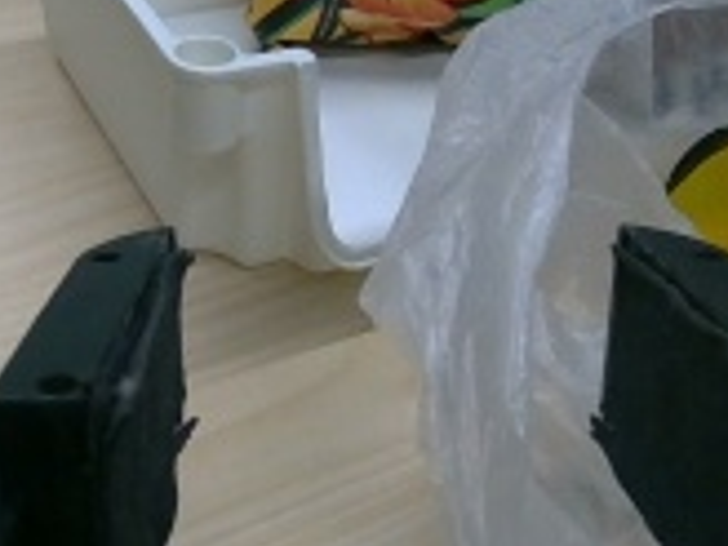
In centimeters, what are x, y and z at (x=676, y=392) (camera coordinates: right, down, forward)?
(2.8, 1.1, 9.0)

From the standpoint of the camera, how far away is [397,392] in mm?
269

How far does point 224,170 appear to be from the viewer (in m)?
0.265

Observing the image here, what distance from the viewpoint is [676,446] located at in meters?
0.090

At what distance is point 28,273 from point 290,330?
8.1 centimetres

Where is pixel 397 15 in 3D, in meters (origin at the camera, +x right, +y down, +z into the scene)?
(0.013, -0.101, 0.376)

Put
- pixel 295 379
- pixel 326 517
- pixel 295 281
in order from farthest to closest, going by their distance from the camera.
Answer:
1. pixel 295 281
2. pixel 295 379
3. pixel 326 517

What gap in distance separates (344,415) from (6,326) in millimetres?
98

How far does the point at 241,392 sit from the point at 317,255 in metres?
0.045

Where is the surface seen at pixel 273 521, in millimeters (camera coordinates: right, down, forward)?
(-22, 59, 233)

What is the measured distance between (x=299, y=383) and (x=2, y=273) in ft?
0.319

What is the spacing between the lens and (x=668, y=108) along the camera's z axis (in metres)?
0.219

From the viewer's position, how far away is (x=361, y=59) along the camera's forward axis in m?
0.401

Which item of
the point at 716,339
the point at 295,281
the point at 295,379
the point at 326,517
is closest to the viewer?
the point at 716,339

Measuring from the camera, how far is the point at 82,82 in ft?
1.126

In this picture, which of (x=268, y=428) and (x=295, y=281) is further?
(x=295, y=281)

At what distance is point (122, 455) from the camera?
0.077 m

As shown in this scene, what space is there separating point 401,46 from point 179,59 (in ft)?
0.579

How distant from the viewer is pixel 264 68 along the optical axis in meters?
0.238

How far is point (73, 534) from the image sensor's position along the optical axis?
74mm

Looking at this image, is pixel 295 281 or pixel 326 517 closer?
pixel 326 517

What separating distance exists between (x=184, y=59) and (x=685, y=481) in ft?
0.614
